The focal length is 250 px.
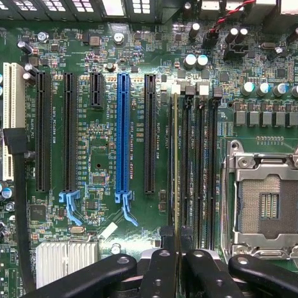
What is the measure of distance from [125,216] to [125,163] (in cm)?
3.9

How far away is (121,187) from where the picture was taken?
0.192 metres

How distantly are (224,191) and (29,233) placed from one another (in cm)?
15.8

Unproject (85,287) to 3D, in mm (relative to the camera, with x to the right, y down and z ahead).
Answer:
(-22, 47, 86)

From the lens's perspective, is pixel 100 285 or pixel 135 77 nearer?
pixel 100 285

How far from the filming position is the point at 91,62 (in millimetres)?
201

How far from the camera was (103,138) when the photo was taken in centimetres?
20.1

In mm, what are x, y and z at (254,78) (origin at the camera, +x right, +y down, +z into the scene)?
(85, -56, 198)

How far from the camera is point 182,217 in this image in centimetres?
19.8

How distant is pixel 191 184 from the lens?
0.198 metres

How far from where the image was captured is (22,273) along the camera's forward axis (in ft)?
0.644

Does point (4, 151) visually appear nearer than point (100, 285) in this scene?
No

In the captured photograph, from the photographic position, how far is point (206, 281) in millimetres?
85

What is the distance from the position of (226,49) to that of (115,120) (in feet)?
0.336

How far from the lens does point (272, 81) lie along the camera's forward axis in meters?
0.197

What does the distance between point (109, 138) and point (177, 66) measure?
0.078 m
